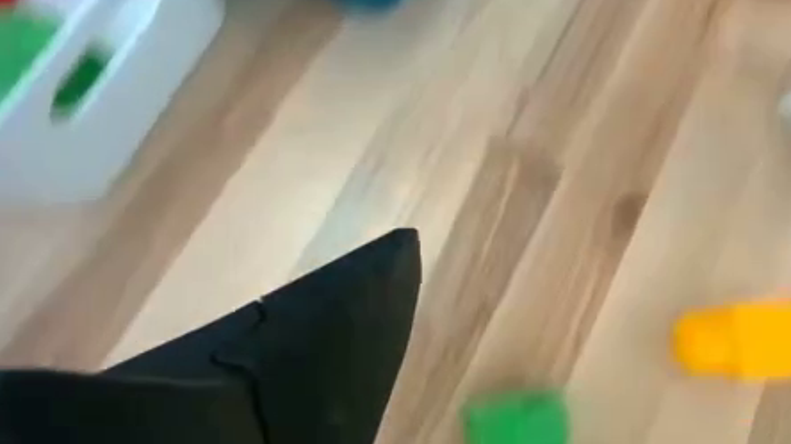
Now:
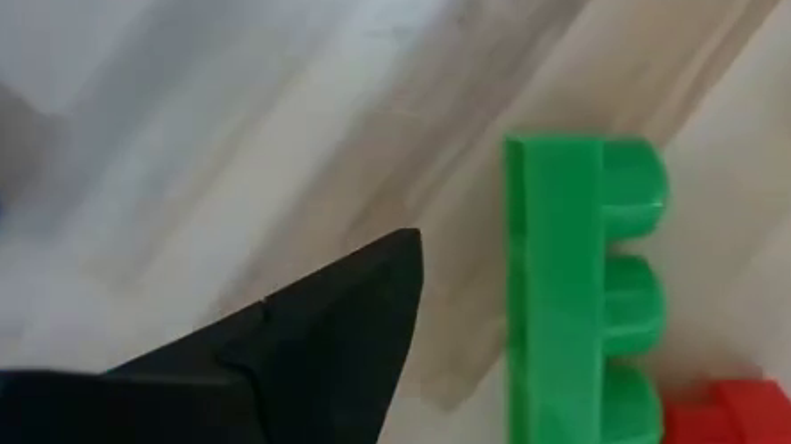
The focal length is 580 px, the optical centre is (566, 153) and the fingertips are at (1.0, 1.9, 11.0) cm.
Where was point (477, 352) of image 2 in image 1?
out of view
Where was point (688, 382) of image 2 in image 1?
out of view
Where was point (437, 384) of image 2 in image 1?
out of view
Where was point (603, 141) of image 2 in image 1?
[521, 397]
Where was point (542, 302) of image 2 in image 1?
out of view
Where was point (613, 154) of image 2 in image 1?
[529, 404]
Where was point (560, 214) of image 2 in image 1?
out of view
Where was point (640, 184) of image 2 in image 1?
[550, 422]
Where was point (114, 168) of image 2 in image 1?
out of view
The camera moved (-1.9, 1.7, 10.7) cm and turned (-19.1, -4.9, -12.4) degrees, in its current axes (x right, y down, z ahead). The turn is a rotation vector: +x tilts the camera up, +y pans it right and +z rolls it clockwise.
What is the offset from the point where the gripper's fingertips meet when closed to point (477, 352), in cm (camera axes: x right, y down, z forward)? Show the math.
In image 1: out of view, so can't triangulate
Depth by eye ≈ 16.9 cm
Right of the camera = (x - centre x) × depth / focal length = (477 - 566) × 16.9 / 580 = -2.6 cm
Down from the camera = (y - centre y) × depth / focal length = (352 - 153) × 16.9 / 580 = 5.8 cm
Offset = (right, down, depth) - fingertips = (-2.6, 5.8, 16.9) - (1.0, 1.9, 11.0) = (-3.6, 3.9, 5.9) cm
Is that point where the fingertips would close? no
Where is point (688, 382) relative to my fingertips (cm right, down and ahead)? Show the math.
In image 1: out of view, so can't triangulate
Depth by eye ≈ 17.8 cm
Right of the camera = (x - centre x) × depth / focal length = (688 - 566) × 17.8 / 580 = 3.7 cm
Down from the camera = (y - centre y) × depth / focal length = (382 - 153) × 17.8 / 580 = 7.0 cm
Offset = (right, down, depth) - fingertips = (3.7, 7.0, 17.8) - (1.0, 1.9, 11.0) = (2.7, 5.1, 6.8) cm
Is that point where the fingertips would close? no
